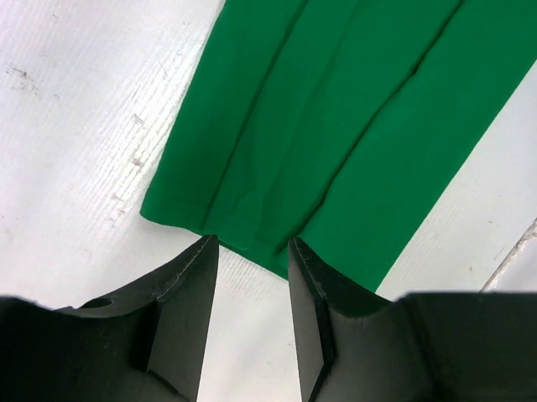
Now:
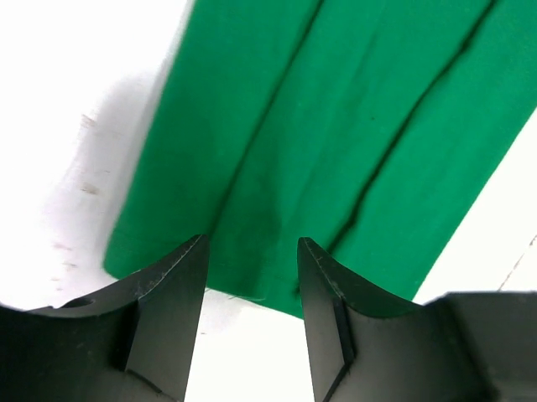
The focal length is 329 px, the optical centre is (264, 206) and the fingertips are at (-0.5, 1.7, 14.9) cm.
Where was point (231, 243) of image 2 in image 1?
[225, 205]
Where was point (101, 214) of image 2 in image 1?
[143, 179]
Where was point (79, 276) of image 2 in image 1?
[126, 219]
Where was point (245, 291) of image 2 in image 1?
[235, 244]
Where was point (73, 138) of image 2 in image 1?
[129, 129]
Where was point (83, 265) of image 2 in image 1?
[129, 212]
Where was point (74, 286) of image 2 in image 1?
[122, 226]
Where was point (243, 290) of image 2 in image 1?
[234, 242]
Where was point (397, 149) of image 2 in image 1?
[356, 150]
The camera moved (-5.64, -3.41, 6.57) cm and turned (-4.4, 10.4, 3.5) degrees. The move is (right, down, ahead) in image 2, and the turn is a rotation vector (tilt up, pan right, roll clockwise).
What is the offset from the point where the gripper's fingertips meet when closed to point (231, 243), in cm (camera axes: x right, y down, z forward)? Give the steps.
Match in image 1: (225, 205)
Lens distortion: small
Corrected for the turn = (225, 205) rotated by (4.4, -10.4, -3.5) degrees = (161, 183)
Parallax in x = 161 − 231 = -70 px
Pixels from centre = 161 − 264 = -103 px
Depth = (focal length × move right − pixels from centre × move ahead) / parallax = (329 × (-5.64) − (-103) × 6.57) / (-70) = (-1855.56 − (-676.71)) / (-70) = -1178.85 / (-70) = 16.8 cm
Right of the camera = (x − centre x) × depth / focal length = (231 − 264) × 16.8 / 329 = -1.7 cm
Down from the camera = (y − centre y) × depth / focal length = (243 − 206) × 16.8 / 329 = 1.9 cm
From the fingertips = (right, down, depth) − fingertips = (-1.7, 1.9, 16.8) − (-0.5, 1.7, 14.9) = (-1.2, 0.2, 1.9) cm
Would the fingertips close on that exact spot? maybe
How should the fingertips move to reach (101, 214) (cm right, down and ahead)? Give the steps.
Match in image 1: (143, 179)
Lens distortion: small
Corrected for the turn = (143, 179) rotated by (4.4, -10.4, -3.5) degrees = (66, 160)
Parallax in y = 160 − 214 = -54 px
Pixels from centre = 160 − 206 = -46 px
Depth = (focal length × move down − pixels from centre × move ahead) / parallax = (329 × (-3.41) − (-46) × 6.57) / (-54) = (-1121.89 − (-302.22)) / (-54) = -819.67 / (-54) = 15.2 cm
Right of the camera = (x − centre x) × depth / focal length = (101 − 264) × 15.2 / 329 = -7.5 cm
Down from the camera = (y − centre y) × depth / focal length = (214 − 206) × 15.2 / 329 = 0.4 cm
From the fingertips = (right, down, depth) − fingertips = (-7.5, 0.4, 15.2) − (-0.5, 1.7, 14.9) = (-7.0, -1.3, 0.3) cm
Would the fingertips close on that exact spot? no
